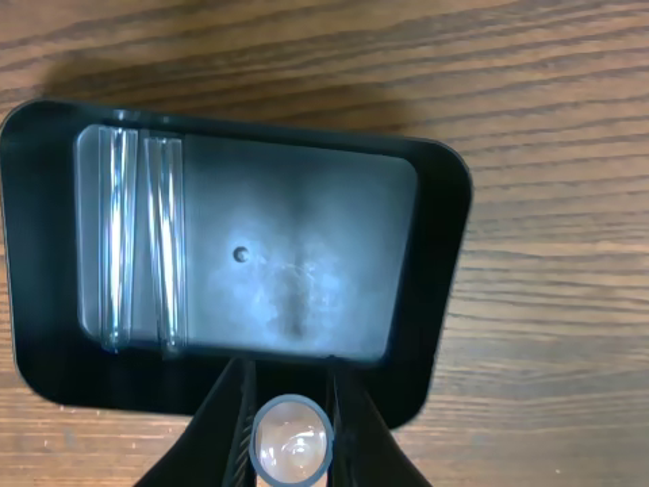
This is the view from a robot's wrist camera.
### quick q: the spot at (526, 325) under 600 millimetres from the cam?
Yes

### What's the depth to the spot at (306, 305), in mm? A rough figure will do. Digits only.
228

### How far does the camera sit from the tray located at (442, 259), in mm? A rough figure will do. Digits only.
203

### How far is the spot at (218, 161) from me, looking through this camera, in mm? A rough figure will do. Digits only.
204

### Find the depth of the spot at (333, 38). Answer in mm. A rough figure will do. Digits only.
198

